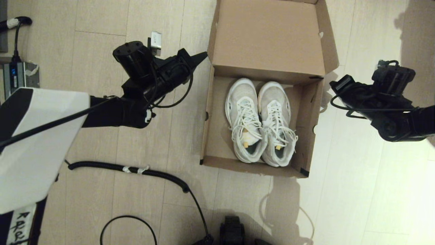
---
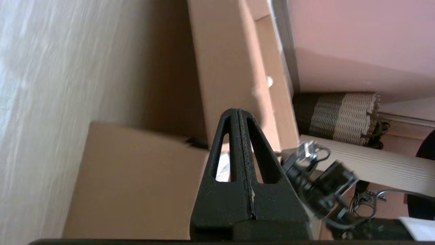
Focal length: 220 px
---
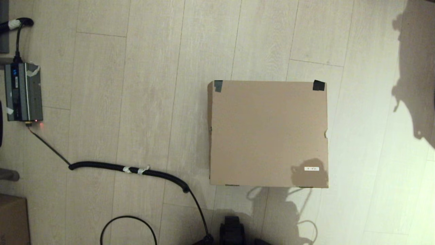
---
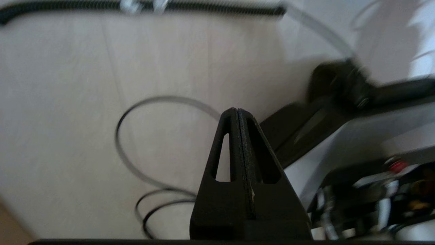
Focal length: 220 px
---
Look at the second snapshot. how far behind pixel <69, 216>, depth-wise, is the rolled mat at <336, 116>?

35.1 in

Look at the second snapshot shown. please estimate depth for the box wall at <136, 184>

7.2 in

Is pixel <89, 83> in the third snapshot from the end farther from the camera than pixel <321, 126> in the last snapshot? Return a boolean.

False

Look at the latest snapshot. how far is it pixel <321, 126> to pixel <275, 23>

10.5 in

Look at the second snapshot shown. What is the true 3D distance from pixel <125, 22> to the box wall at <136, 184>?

6.1 in

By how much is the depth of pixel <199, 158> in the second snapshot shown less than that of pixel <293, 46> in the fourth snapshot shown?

13.8 in

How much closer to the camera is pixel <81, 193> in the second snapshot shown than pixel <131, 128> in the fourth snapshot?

15.1 in

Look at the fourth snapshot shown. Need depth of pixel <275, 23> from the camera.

19.1 in

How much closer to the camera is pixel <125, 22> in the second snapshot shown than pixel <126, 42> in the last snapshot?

9.7 in

